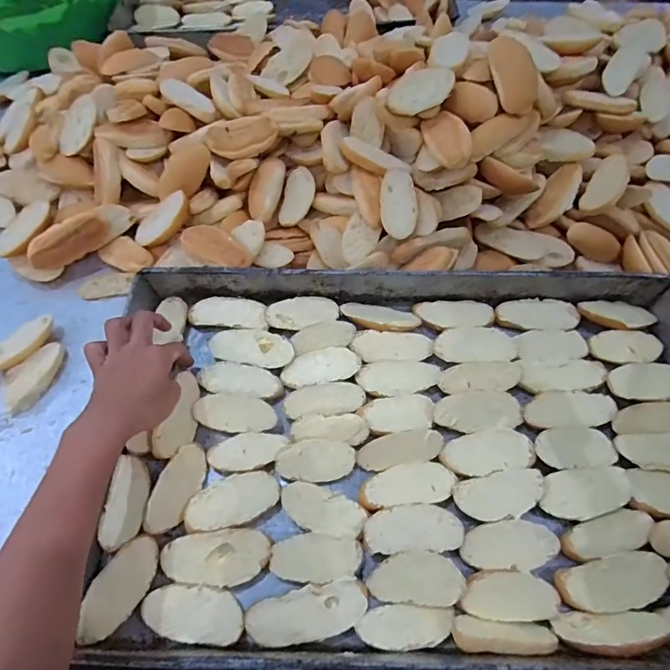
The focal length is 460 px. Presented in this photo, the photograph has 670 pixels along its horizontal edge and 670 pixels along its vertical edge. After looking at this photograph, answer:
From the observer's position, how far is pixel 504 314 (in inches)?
21.44

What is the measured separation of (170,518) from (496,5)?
107.3 cm

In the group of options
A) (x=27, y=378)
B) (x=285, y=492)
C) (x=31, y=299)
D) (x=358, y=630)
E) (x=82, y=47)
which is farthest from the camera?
(x=82, y=47)

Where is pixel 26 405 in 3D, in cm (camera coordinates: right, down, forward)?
(-34.2, 7.8, 50.0)

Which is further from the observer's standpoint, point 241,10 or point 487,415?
point 241,10

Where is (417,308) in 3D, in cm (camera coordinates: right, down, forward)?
(9.8, -3.2, 54.4)

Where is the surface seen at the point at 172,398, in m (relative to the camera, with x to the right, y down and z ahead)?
(-0.146, 0.057, 0.407)

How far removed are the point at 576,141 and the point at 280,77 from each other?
428 mm

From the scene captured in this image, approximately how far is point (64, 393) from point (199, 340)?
159mm

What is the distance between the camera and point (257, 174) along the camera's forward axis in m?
0.573

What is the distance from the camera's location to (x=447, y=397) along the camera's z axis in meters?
0.491

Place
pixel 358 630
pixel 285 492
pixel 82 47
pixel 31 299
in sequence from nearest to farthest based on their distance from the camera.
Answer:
pixel 358 630 → pixel 285 492 → pixel 31 299 → pixel 82 47

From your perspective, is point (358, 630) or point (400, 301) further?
point (400, 301)

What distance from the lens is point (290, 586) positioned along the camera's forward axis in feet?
1.352

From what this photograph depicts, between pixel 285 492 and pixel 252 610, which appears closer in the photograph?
pixel 252 610

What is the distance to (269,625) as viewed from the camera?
386 mm

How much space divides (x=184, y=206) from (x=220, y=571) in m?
0.407

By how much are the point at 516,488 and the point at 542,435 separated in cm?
6.4

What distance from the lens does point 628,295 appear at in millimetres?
551

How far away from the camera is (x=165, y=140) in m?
0.598

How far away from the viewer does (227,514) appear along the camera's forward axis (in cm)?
43.2

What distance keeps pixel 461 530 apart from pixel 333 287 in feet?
0.937

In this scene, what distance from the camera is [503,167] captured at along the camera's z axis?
531mm
